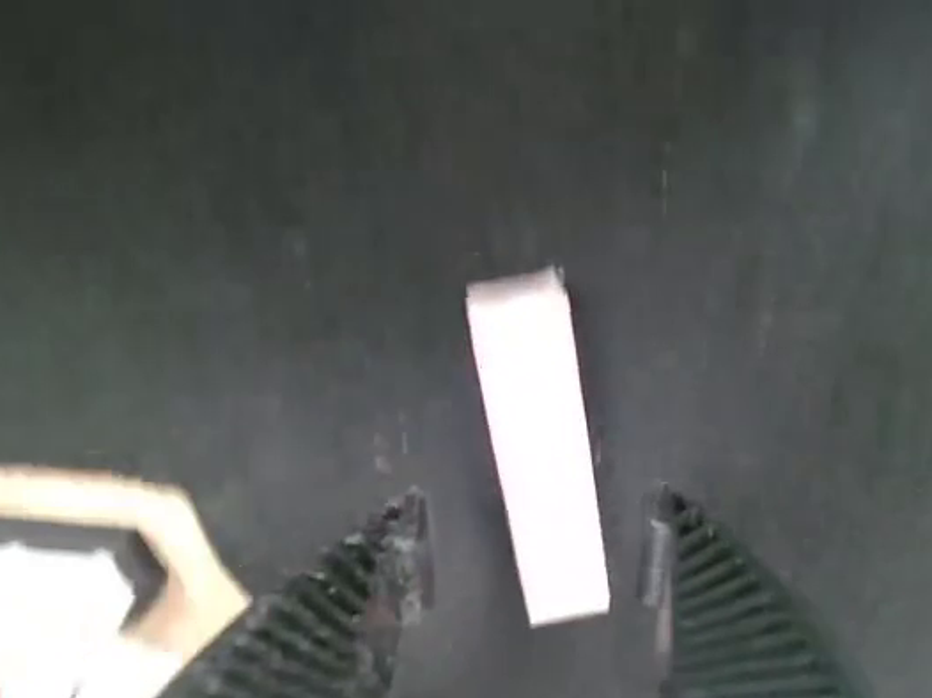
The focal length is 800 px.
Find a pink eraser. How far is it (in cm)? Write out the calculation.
Pixel: (539, 445)
Endpoints: (495, 455), (589, 439)
Apparent span = √((589 - 495)² + (455 - 439)²) = 95 px
Real span ≈ 1.8 cm
Depth = focal length × real span / apparent span = 800 × 1.8 / 95 = 15.2 cm
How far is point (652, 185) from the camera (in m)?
0.138
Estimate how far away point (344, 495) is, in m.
0.156
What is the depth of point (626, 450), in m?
0.157
